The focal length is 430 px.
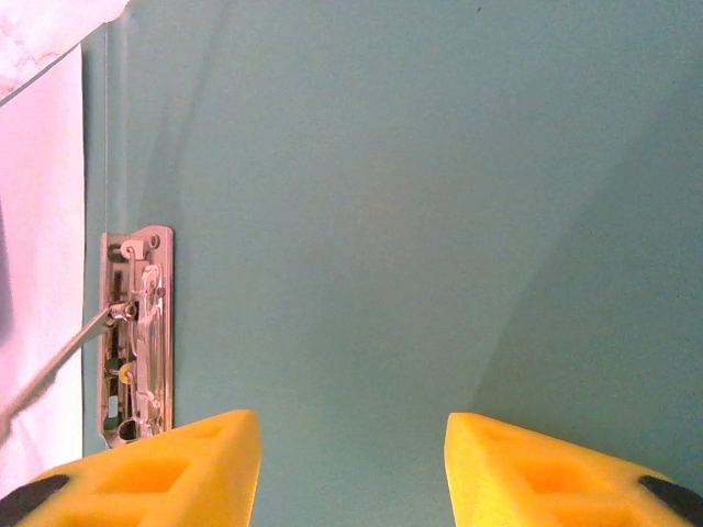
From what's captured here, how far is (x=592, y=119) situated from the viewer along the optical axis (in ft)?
0.259

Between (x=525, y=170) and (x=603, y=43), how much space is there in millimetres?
26

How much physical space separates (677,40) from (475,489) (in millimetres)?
83

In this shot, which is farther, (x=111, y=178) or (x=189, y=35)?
(x=111, y=178)

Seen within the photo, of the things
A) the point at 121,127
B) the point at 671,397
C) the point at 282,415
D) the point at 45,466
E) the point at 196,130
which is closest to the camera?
the point at 671,397

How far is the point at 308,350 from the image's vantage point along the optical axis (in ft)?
0.391

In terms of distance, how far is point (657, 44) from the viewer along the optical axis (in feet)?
0.241

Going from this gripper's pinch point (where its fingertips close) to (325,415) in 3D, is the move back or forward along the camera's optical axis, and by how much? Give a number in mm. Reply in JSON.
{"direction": "forward", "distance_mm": 22}

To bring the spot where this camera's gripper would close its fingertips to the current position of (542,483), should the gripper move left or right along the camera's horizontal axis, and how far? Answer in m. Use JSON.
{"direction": "right", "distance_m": 0.031}

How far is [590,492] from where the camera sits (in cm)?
6.4

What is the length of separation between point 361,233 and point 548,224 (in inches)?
1.74

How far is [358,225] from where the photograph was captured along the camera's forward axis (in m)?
0.110

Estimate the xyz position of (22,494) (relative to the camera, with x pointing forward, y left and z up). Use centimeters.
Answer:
(6.0, 4.6, -3.2)

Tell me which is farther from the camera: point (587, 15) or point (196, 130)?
point (196, 130)

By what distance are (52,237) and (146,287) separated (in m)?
0.112

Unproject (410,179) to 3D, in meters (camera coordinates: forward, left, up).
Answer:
(0.102, -0.014, 0.021)

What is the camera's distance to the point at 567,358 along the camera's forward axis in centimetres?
8.0

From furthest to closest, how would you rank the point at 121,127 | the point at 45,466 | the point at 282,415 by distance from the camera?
the point at 45,466 → the point at 121,127 → the point at 282,415

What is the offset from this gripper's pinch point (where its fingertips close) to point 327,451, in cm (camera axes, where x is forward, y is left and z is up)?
(2.1, 0.7, -1.3)

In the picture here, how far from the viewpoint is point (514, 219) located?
8.7 cm

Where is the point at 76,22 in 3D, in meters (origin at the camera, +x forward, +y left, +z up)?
(0.223, 0.143, 0.127)

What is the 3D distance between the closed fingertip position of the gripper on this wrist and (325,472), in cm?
2.9

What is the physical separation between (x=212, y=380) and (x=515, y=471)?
0.348 feet

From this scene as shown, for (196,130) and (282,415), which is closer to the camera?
(282,415)

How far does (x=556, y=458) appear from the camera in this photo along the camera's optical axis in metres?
0.070

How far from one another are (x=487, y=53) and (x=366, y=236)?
4.9cm

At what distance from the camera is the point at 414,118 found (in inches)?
3.99
